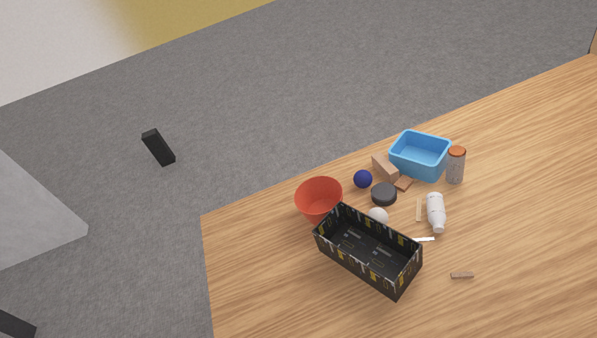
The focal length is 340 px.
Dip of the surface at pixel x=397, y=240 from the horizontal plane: 90°
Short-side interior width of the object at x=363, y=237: 127 millimetres
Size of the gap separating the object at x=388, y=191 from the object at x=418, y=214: 62 millimetres
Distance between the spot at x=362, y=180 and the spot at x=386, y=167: 96 millimetres
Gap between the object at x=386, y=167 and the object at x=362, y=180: 42 millimetres
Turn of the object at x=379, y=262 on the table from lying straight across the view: 44°
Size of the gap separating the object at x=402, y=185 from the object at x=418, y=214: 46 millimetres
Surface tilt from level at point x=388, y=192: 0°
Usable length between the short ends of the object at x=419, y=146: 158 millimetres
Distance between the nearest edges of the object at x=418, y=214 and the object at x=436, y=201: 16 millimetres
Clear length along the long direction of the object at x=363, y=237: 268 millimetres
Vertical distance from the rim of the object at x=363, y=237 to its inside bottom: 107 millimetres
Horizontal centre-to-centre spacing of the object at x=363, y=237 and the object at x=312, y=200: 228 millimetres
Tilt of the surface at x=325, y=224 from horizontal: 90°
